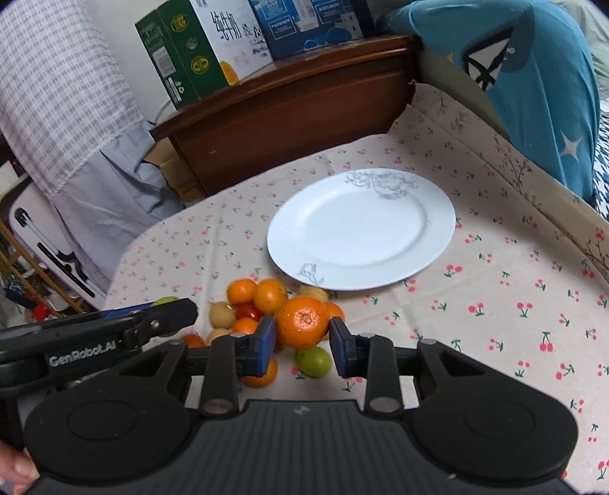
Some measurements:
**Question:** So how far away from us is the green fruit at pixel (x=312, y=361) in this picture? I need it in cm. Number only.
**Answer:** 19.7

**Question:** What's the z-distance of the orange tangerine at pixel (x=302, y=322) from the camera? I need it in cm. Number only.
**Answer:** 14.2

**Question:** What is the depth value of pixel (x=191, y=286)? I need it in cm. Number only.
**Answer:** 33.9

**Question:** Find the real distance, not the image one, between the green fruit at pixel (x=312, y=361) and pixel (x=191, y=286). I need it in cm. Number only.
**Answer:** 20.8

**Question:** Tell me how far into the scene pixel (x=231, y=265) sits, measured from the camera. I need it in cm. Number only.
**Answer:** 33.9

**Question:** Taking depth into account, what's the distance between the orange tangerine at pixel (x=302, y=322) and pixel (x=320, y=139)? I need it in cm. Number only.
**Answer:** 40.1

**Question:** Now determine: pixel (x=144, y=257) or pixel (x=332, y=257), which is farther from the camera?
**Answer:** pixel (x=144, y=257)

